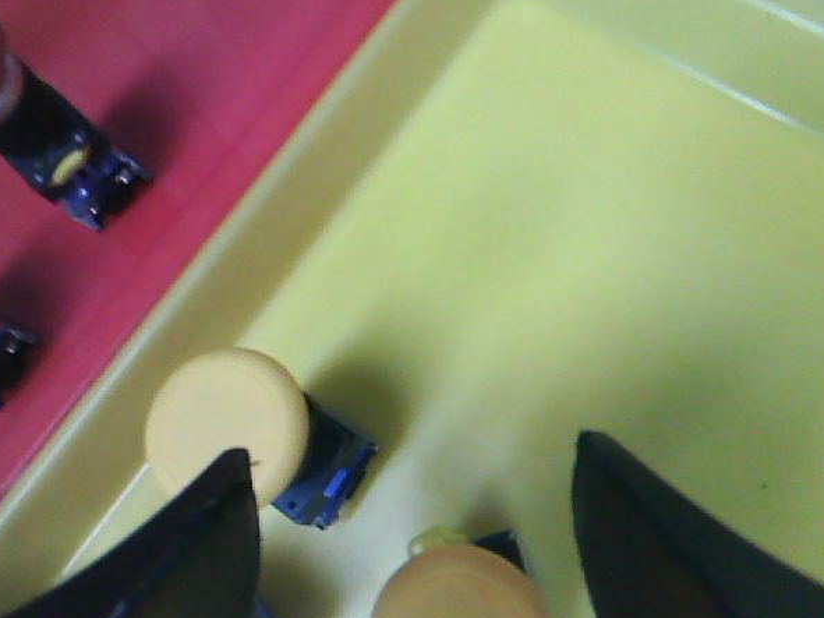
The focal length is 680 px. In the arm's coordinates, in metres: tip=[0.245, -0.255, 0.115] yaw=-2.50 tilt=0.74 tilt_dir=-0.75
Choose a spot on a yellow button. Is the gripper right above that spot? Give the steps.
Yellow button: at (233, 398)
Going straight down, the gripper lands at: (477, 527)
Offset right in the image ≈ -0.046 m
Offset up in the image ≈ 0.025 m
Image right, in the arm's axes = (cos(yaw), sin(yaw)) = (cos(-2.50), sin(-2.50)) = (-0.801, -0.598)
Image up, in the arm's axes = (-sin(yaw), cos(yaw)) = (0.598, -0.801)
Move = offset right × image right + offset up × image up = -0.046 × (-0.801, -0.598) + 0.025 × (0.598, -0.801) = (0.052, 0.007) m
Target = tip + move = (0.245, -0.255) + (0.052, 0.007) = (0.297, -0.248) m
Distance to move = √(0.052² + 0.007²) = 0.052 m
Lined up (within 0.02 m)? 0.052 ≥ 0.02, so no
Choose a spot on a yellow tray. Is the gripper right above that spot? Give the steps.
Yellow tray: at (561, 211)
Going straight down, the gripper lands at: (477, 527)
Offset right in the image ≈ 0.035 m
Offset up in the image ≈ 0.101 m
Image right, in the arm's axes = (cos(yaw), sin(yaw)) = (cos(-2.50), sin(-2.50)) = (-0.801, -0.598)
Image up, in the arm's axes = (-sin(yaw), cos(yaw)) = (0.598, -0.801)
Move = offset right × image right + offset up × image up = 0.035 × (-0.801, -0.598) + 0.101 × (0.598, -0.801) = (0.032, -0.102) m
Target = tip + move = (0.245, -0.255) + (0.032, -0.102) = (0.277, -0.357) m
Distance to move = √(0.032² + (-0.102)²) = 0.107 m
Lined up (within 0.02 m)? 0.107 ≥ 0.02, so no
